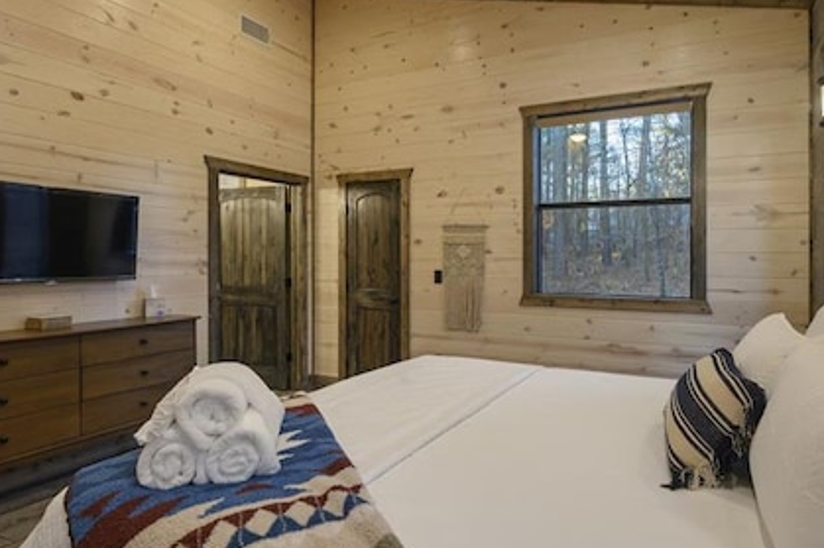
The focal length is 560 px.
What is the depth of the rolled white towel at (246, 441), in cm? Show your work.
Opposite edges: (203, 461), (280, 461)
Physical size ~ 17.8 cm
Size in pixels = 280 - 203 = 77 px
Distance from the camera = focal length * physical size / size in pixels = 560 * 17.8 / 77 = 129.5 cm
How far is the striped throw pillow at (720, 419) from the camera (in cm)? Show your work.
Opposite edges: (715, 349), (714, 488)
Physical size ~ 35.6 cm
Size in pixels = sqrt((715 - 714)**2 + (488 - 349)**2) = 139 px
Distance from the camera = focal length * physical size / size in pixels = 560 * 35.6 / 139 = 143.4 cm
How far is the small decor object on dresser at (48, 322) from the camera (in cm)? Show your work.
Opposite edges: (24, 323), (73, 322)
Physical size ~ 26.7 cm
Size in pixels = sqrt((73 - 24)**2 + (323 - 322)**2) = 49 px
Distance from the camera = focal length * physical size / size in pixels = 560 * 26.7 / 49 = 305.1 cm
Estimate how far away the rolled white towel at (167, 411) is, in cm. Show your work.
Opposite edges: (197, 365), (139, 445)
Physical size ~ 23.4 cm
Size in pixels = sqrt((197 - 139)**2 + (445 - 365)**2) = 99 px
Distance from the camera = focal length * physical size / size in pixels = 560 * 23.4 / 99 = 132.4 cm
